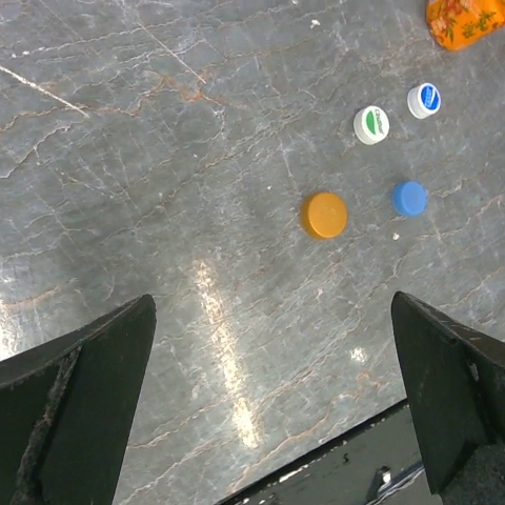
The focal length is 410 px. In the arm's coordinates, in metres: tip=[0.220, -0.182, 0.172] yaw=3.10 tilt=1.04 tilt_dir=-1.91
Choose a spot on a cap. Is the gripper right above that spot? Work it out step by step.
Cap: pixel (408, 194)
Where the gripper would land: (174, 298)
Offset right in the picture ≈ 0.211 m
Offset up in the picture ≈ 0.093 m
Picture right, in the arm's axes = (cos(yaw), sin(yaw)) = (cos(3.10), sin(3.10)) = (-0.999, 0.042)
Picture up, in the arm's axes = (-sin(yaw), cos(yaw)) = (-0.042, -0.999)
Move = offset right * picture right + offset up * picture up = 0.211 * (-0.999, 0.042) + 0.093 * (-0.042, -0.999) = (-0.215, -0.084) m
Target = tip + move = (0.220, -0.182) + (-0.215, -0.084) = (0.005, -0.266) m
Distance to move = sqrt((-0.215)^2 + (-0.084)^2) = 0.231 m
Lined up (within 0.02 m)? 0.231 >= 0.02, so no
